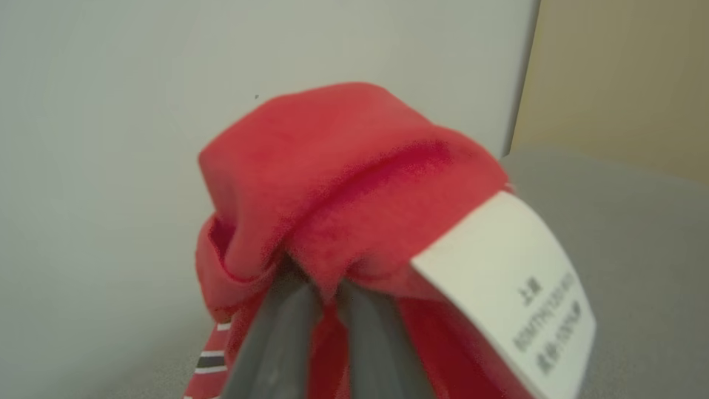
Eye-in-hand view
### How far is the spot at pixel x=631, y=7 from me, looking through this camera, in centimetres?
About 70.0 cm

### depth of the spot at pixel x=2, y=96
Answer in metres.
About 0.293 m

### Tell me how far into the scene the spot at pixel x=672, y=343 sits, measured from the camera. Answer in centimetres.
About 40.0 cm

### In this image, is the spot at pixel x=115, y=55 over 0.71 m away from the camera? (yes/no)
No

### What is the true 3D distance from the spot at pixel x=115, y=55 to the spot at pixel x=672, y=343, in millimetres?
About 659 mm

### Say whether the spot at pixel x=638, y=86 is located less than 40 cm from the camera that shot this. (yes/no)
No

